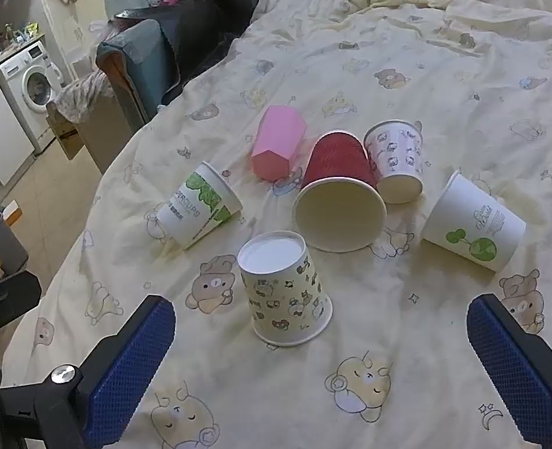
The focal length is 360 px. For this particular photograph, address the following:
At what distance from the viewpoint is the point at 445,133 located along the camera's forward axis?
412 mm

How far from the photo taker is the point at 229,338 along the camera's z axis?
0.290m

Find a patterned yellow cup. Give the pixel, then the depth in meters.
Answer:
[284, 287], 0.251 meters

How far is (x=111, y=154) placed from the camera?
1008 millimetres

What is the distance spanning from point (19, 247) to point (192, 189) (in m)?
1.452

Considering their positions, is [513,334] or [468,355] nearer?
[513,334]

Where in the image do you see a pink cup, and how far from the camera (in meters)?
[277, 142], 0.430 meters

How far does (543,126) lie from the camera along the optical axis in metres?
0.362

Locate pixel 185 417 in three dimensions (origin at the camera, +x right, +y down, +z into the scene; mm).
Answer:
(-72, 147, 237)

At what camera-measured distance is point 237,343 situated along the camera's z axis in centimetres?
28.5

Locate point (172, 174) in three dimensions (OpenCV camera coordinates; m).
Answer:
(-0.143, -0.066, 0.476)

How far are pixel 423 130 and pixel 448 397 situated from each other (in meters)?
0.341

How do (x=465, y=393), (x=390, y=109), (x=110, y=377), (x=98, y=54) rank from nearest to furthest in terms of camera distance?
1. (x=110, y=377)
2. (x=465, y=393)
3. (x=390, y=109)
4. (x=98, y=54)

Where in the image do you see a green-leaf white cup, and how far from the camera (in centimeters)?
[197, 206], 37.2 centimeters

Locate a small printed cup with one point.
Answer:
[396,159]

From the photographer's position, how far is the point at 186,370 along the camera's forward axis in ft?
0.884

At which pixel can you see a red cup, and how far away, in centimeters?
(339, 191), 30.4 centimeters

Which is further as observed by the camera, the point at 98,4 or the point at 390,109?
the point at 98,4

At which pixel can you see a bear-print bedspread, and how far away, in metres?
(538, 101), 0.401 metres

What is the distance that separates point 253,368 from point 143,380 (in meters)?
0.184

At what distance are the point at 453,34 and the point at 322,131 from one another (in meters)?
0.505

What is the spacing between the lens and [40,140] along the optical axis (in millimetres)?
2306

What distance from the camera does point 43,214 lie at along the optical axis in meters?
1.623
